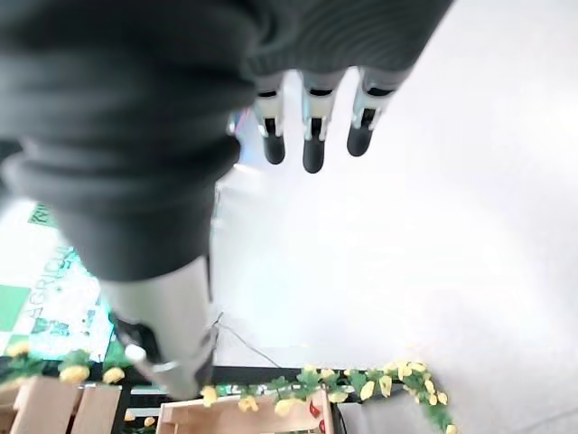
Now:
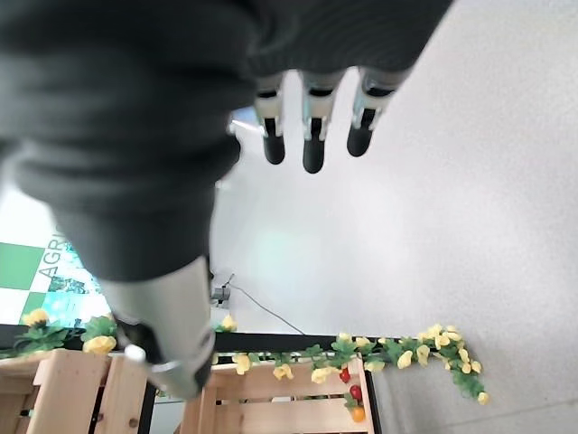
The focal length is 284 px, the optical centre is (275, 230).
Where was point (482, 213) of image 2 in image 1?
[440, 248]
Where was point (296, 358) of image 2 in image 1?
[263, 391]
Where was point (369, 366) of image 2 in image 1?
[332, 398]
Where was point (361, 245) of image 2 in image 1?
[340, 280]
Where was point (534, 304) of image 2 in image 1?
[488, 333]
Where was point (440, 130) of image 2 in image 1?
[402, 173]
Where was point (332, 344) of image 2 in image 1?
[298, 376]
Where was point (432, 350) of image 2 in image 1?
[396, 382]
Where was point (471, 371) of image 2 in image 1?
[438, 402]
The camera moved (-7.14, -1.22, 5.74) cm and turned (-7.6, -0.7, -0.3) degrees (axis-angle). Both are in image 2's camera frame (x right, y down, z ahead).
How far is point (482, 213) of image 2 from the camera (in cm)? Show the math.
In image 1: (440, 248)
Lens distortion: small
With the camera's turn undone = (440, 248) rotated by (7.6, 0.7, 0.3) degrees = (445, 211)
Shift in x = 445 - 482 = -37 px
Pixels from centre = 445 - 275 = 170 px
Depth = (focal length * move right - pixels from centre * move ahead) / shift = (284 * (-7.14) - 170 * 5.74) / (-37) = (-2027.76 - 975.8) / (-37) = -3003.56 / (-37) = 81.2 cm
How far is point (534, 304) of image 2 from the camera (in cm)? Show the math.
In image 1: (488, 333)
Lens distortion: small
With the camera's turn undone = (488, 333) rotated by (7.6, 0.7, 0.3) degrees = (485, 294)
Shift in x = 485 - 534 = -49 px
Pixels from centre = 485 - 275 = 210 px
Depth = (focal length * move right - pixels from centre * move ahead) / shift = (284 * (-7.14) - 210 * 5.74) / (-49) = (-2027.76 - 1205.4) / (-49) = -3233.16 / (-49) = 66.0 cm
